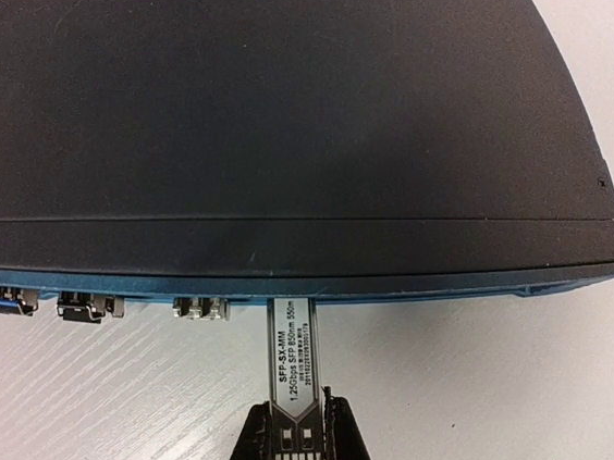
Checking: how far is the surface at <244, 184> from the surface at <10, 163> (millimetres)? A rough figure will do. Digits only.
87
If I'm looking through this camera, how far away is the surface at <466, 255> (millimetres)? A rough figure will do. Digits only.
100
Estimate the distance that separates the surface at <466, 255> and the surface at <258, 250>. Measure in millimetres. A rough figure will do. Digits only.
58
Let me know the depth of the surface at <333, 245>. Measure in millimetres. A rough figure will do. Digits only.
99
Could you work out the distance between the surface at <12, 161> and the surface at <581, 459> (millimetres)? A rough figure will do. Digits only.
266
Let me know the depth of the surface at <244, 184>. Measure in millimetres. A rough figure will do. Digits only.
103
